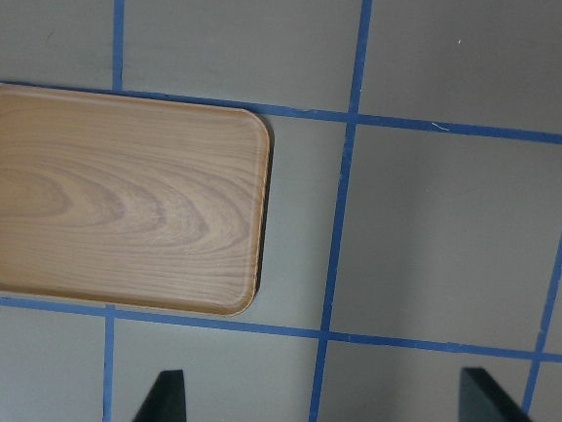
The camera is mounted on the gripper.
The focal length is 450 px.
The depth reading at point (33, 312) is 20.2 inches.
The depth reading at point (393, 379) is 20.3 inches.
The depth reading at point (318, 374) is 20.3 inches.
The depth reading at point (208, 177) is 18.8 inches.
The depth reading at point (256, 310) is 19.9 inches.
